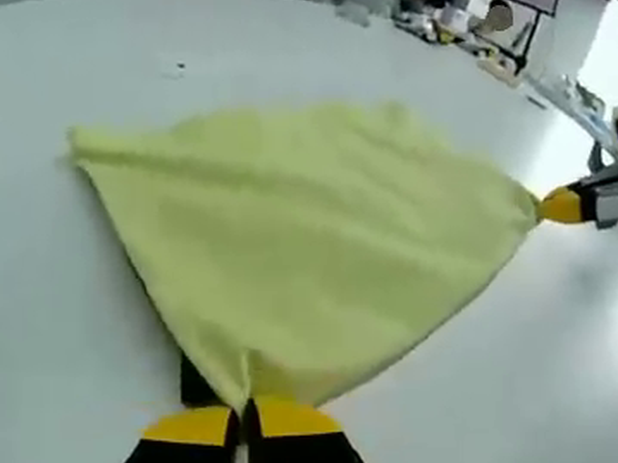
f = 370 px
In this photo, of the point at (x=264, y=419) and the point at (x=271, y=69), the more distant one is the point at (x=271, y=69).
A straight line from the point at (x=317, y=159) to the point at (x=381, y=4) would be 1789 millimeters long.
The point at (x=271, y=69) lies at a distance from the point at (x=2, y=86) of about 301 millimeters.
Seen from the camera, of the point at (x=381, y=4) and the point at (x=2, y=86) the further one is the point at (x=381, y=4).
